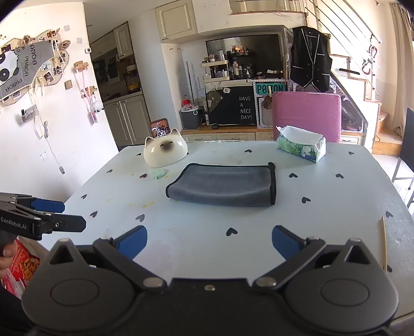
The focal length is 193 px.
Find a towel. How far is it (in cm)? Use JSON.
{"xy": [224, 186], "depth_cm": 53.5}
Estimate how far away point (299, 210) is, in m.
0.42
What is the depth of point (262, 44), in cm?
186.5
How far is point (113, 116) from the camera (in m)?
2.60
